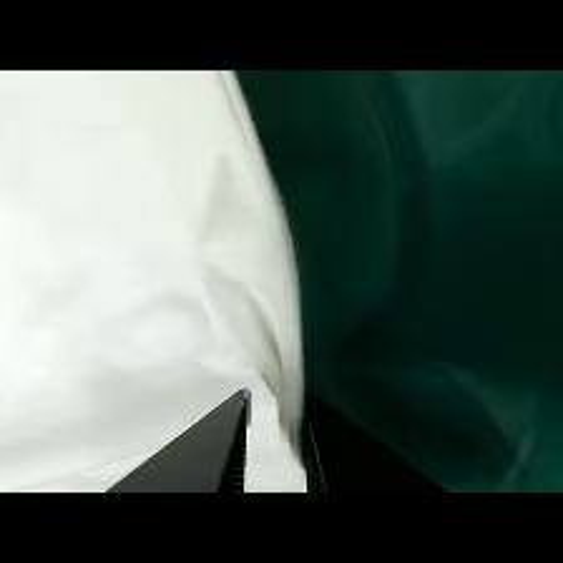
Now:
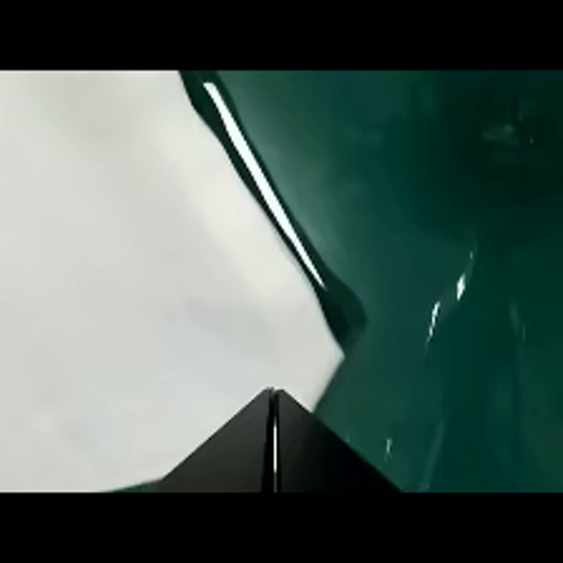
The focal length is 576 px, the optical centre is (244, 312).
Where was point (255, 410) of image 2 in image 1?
on the gripper
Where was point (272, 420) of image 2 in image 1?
on the gripper
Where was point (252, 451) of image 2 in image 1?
on the gripper
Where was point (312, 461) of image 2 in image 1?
on the gripper
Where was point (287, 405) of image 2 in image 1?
on the gripper
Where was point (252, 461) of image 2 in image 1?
on the gripper
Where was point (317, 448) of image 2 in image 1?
on the gripper
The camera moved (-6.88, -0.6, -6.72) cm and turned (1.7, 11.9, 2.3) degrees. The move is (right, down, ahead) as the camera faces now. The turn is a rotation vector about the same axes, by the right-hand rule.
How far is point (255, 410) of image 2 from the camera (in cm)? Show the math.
In image 1: it moves with the camera, so can't triangulate
Estimated depth ≈ 17.5 cm
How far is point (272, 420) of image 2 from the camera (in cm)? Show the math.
In image 1: it moves with the camera, so can't triangulate
Estimated depth ≈ 17.3 cm
